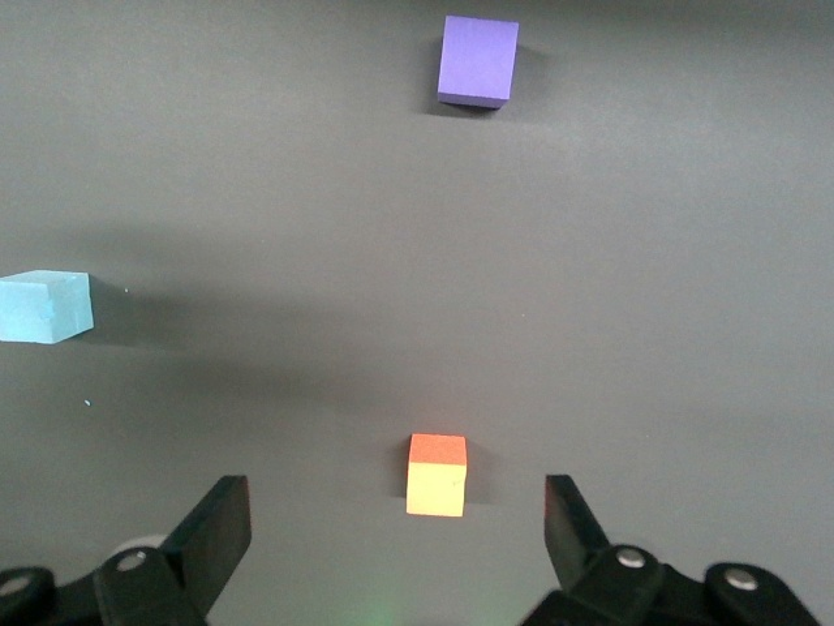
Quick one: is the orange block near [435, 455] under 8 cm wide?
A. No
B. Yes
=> B.
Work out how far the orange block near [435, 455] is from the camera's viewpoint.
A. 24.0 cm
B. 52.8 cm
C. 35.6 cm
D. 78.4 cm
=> B.
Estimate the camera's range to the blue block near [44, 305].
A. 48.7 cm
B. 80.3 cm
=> A.
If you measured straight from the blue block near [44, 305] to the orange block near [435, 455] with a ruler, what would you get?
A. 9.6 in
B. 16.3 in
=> B.
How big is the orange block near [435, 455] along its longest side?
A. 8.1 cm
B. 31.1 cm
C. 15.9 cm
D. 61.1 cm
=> A.
